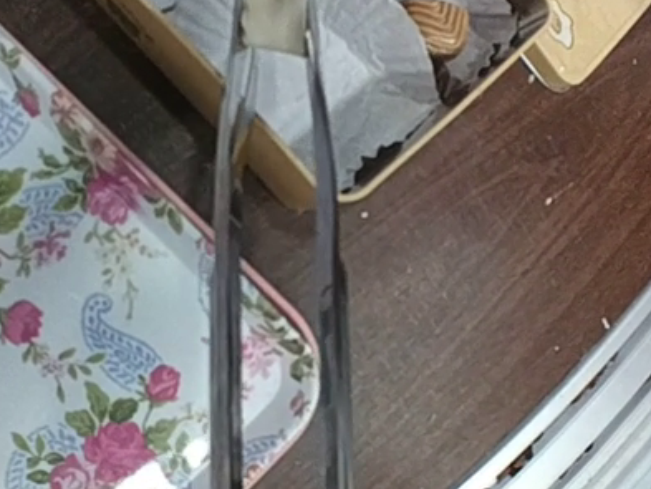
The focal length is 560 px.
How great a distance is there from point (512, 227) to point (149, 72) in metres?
0.157

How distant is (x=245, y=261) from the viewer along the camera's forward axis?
19.8 cm

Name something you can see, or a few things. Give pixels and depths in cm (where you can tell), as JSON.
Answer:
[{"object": "pale cream chocolate", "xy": [270, 20]}, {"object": "open gold tin", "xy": [144, 37]}, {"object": "tan chocolate", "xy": [438, 25], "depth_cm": 18.6}]

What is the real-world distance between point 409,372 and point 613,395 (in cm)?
11.9

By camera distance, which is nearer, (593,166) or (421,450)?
(421,450)

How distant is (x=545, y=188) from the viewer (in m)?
0.234

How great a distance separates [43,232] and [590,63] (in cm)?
23.6

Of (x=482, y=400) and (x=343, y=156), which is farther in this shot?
(x=482, y=400)

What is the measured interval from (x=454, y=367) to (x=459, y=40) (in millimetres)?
128

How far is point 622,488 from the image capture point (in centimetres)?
25.2

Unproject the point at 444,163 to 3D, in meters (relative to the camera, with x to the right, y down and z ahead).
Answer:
(0.048, -0.033, 0.220)

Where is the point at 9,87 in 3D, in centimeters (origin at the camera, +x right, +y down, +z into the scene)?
(-10.7, -5.7, 16.6)

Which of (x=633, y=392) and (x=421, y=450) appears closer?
(x=421, y=450)

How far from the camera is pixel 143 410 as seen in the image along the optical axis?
0.181m

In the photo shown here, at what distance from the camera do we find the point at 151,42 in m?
0.167

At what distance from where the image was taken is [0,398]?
0.166 meters

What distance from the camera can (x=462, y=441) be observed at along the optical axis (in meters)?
0.225

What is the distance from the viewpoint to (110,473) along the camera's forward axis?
0.583 feet
